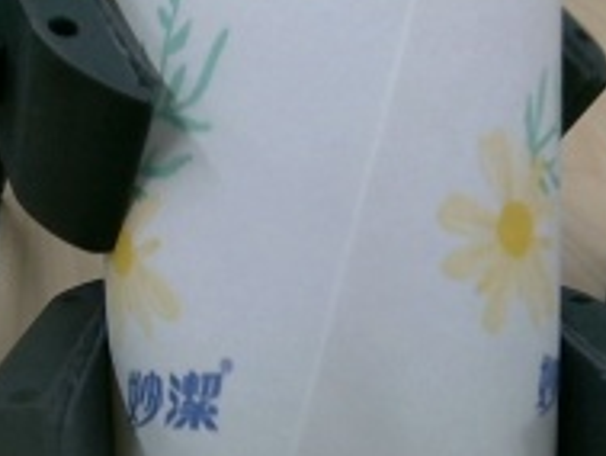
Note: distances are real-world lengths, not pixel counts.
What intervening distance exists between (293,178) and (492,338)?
0.024 meters

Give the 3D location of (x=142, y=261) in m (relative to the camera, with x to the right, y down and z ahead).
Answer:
(-0.015, 0.003, 0.065)

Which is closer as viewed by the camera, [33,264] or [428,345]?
[428,345]

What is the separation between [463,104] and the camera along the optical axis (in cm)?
6.3

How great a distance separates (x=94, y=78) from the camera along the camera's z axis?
65 mm

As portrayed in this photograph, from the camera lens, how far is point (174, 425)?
0.065 meters

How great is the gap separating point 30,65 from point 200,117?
0.022 metres

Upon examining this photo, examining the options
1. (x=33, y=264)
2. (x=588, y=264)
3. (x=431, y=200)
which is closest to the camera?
(x=431, y=200)

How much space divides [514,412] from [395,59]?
0.036m

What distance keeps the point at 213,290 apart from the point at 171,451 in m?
0.017

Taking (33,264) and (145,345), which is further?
(33,264)

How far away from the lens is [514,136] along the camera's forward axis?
67mm

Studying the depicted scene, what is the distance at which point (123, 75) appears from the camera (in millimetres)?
66

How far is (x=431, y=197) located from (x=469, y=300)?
1.0 cm

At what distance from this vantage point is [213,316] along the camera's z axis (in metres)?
0.062

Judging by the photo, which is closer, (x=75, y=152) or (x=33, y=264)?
(x=75, y=152)

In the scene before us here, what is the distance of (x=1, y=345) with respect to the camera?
0.821 ft

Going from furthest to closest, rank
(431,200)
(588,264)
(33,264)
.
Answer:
(33,264), (588,264), (431,200)

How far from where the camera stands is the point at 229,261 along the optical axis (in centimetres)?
6.1

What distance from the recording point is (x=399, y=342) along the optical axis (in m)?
0.063

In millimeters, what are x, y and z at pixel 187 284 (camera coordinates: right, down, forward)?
(-10, 5, 62)

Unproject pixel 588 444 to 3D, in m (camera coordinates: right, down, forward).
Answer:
(0.030, 0.023, 0.074)
